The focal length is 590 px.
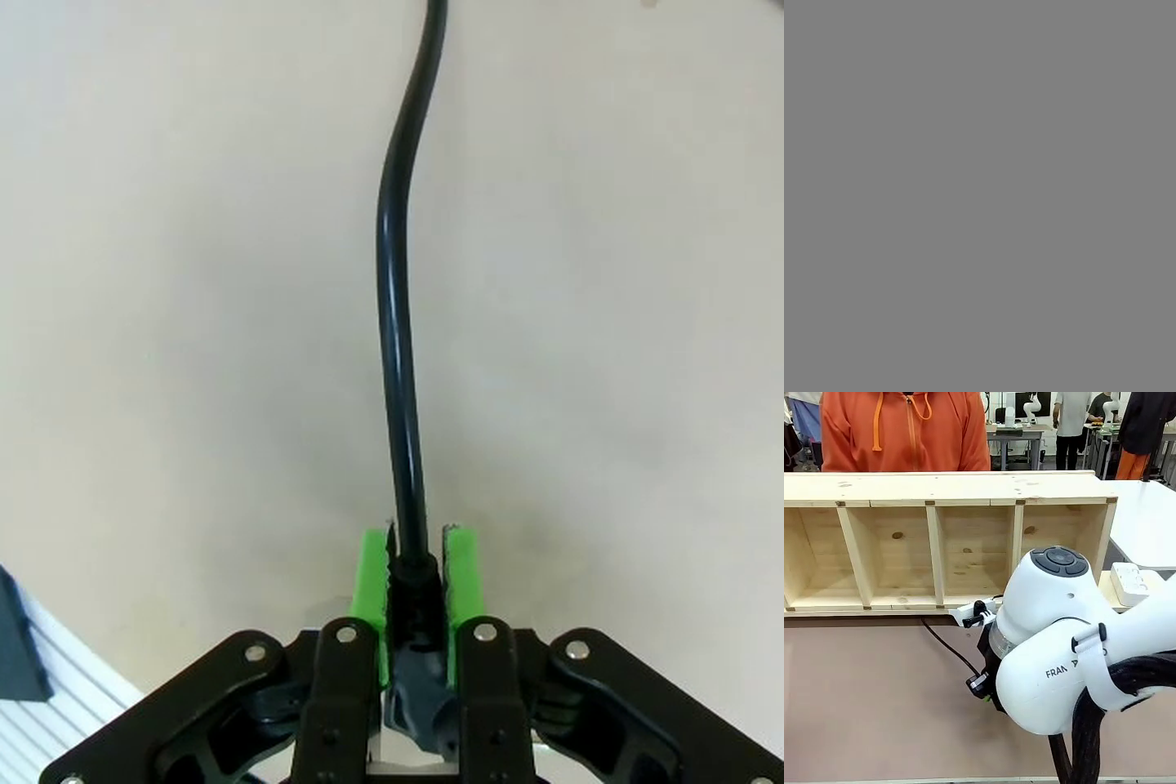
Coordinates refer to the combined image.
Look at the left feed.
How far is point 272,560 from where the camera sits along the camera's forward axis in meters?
0.204

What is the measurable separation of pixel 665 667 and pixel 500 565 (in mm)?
79

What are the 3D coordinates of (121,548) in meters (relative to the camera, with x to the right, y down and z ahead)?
(-0.106, 0.060, 0.211)

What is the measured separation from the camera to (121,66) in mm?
205

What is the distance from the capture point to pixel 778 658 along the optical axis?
185 millimetres

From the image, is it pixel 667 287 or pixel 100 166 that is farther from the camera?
pixel 100 166

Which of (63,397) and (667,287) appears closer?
(667,287)

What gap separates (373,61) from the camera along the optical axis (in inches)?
7.64

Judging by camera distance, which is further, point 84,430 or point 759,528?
point 84,430

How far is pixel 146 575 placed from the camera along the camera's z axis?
0.688ft

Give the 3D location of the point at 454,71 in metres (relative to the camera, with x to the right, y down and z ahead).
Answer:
(0.022, -0.115, 0.191)

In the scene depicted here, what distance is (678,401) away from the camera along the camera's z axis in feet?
0.614

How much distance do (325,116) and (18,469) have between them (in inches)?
7.41

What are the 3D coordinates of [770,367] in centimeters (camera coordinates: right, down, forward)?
(13.5, -1.0, 18.3)

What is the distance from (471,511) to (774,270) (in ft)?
0.465

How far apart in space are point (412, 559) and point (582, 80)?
0.565ft

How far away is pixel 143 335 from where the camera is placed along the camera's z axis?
8.14 inches

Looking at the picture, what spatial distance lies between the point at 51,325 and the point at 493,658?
0.682 ft

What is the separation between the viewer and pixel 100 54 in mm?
207

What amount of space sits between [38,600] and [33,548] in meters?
0.024

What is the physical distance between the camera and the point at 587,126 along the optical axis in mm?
187
